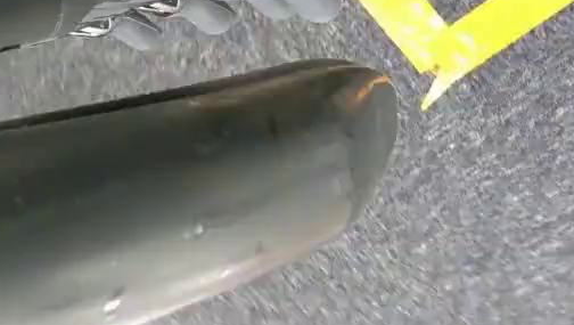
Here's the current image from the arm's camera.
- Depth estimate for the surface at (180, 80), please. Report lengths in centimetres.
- About 66.8 centimetres
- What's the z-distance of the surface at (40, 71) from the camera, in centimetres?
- About 71.3 centimetres
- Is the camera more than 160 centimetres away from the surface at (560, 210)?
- No
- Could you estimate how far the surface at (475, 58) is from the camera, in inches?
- About 23.2 inches
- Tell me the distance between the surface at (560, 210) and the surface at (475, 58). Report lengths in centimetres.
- About 22.3 centimetres
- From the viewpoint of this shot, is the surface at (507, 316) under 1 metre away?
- Yes
